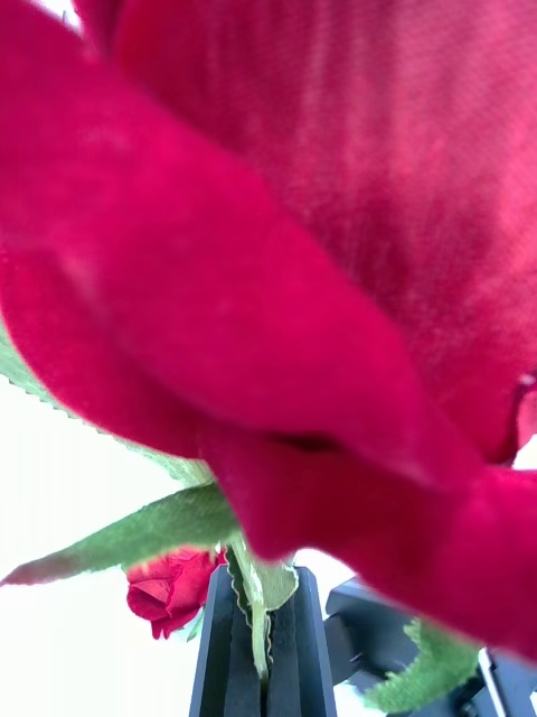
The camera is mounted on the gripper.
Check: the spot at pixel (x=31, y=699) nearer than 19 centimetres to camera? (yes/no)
no
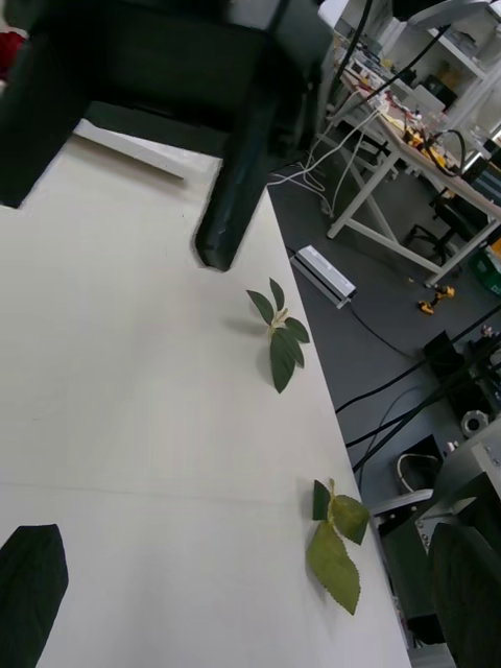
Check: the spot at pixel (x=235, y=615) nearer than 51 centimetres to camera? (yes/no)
yes
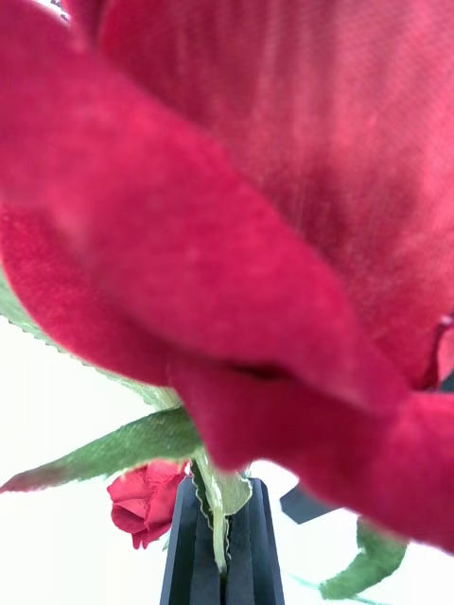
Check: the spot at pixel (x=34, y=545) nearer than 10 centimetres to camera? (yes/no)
no
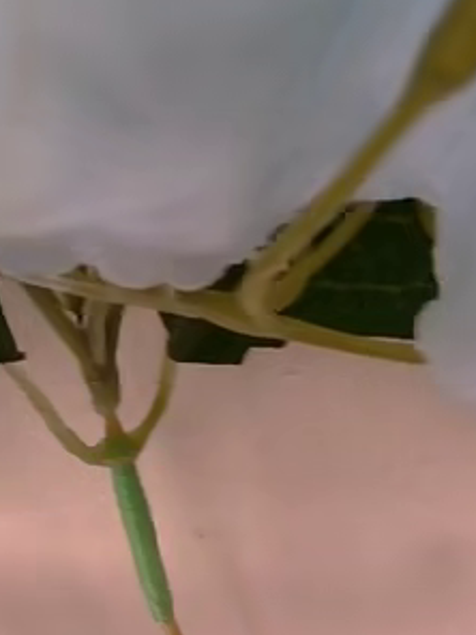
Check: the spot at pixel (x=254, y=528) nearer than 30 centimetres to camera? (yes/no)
yes
